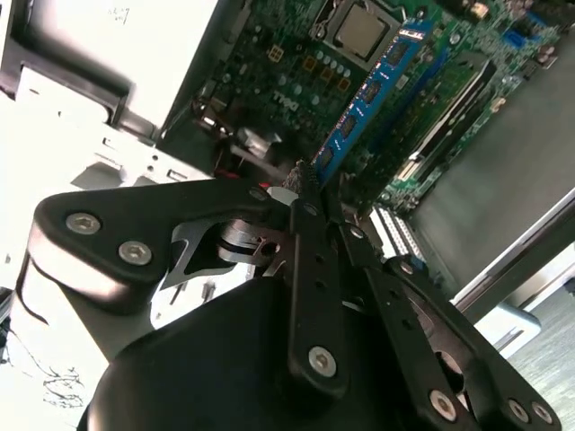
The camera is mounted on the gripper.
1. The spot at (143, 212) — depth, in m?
0.09 m
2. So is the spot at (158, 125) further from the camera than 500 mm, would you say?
no
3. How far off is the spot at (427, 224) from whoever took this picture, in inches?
14 in
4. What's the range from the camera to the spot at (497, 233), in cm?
29 cm
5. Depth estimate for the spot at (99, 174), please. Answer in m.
0.37 m
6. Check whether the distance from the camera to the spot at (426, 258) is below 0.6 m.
yes
